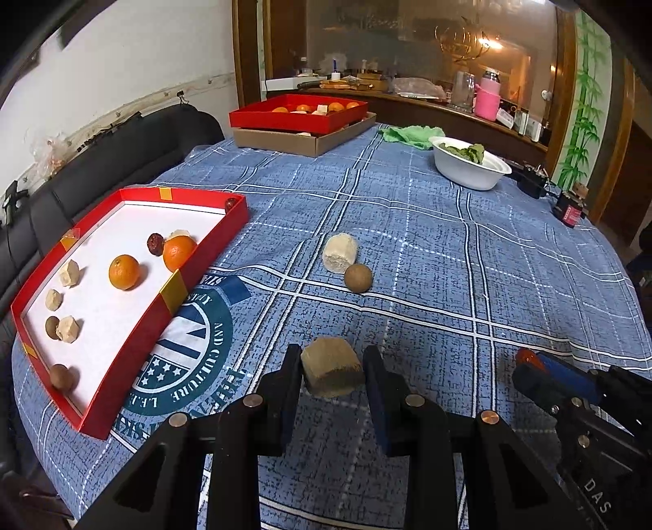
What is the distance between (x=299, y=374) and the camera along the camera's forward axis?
0.339ft

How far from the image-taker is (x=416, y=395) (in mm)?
80

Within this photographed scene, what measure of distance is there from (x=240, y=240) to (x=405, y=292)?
0.160 meters

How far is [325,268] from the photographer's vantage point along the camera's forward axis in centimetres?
20.5

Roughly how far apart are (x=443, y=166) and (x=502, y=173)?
96 millimetres

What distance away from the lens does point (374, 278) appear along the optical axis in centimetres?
19.9

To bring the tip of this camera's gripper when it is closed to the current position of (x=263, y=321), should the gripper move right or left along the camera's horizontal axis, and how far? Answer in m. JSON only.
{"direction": "left", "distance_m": 0.045}

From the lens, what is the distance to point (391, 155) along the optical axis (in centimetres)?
39.6

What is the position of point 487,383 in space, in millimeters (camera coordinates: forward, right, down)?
(137, 108, 64)

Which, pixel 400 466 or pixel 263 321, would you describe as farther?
pixel 263 321

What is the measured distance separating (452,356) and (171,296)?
208 mm

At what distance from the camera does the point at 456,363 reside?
14.8 cm

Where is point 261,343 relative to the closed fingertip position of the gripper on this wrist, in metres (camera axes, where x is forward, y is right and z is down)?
(0.029, -0.044, 0.001)

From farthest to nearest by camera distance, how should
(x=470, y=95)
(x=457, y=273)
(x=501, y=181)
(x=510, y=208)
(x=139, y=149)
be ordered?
(x=139, y=149), (x=470, y=95), (x=501, y=181), (x=510, y=208), (x=457, y=273)

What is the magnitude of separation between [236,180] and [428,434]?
370mm

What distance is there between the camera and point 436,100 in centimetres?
60.5

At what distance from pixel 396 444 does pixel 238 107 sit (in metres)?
1.789

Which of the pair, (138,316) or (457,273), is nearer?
(138,316)

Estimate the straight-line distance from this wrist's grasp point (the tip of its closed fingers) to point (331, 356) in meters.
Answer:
0.027

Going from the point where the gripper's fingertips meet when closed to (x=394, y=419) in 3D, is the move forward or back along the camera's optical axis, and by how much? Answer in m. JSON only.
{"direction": "back", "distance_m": 0.058}

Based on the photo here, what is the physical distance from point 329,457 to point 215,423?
0.234ft

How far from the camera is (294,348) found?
0.112 m

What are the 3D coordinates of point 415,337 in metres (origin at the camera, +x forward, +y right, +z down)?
(0.163, 0.060, 0.033)

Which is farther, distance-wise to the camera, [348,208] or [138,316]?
[348,208]

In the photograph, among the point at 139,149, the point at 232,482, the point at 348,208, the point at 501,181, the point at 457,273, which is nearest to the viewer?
the point at 232,482

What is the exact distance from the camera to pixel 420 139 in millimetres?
451

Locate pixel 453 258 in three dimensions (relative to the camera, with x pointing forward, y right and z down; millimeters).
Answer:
(218, 120, -29)
